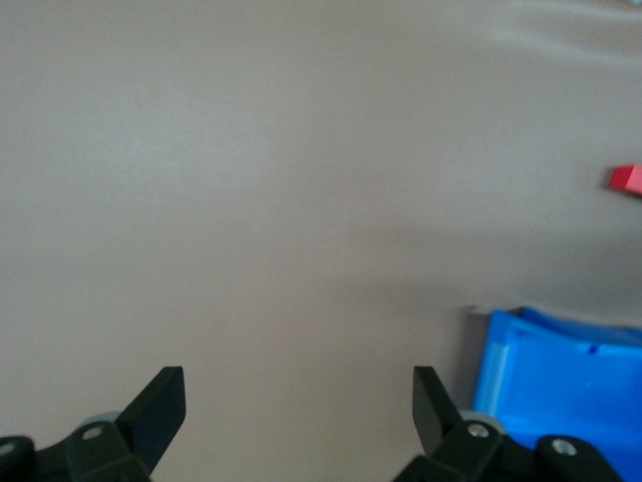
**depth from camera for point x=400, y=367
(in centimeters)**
The distance from the camera to point x=400, y=367 comes out to 64 cm.

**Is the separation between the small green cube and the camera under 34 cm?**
This image doesn't seem to have a small green cube in it.

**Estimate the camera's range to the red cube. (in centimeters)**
The range from the camera to the red cube is 58 cm.

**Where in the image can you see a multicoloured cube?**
This image doesn't seem to have a multicoloured cube in it.

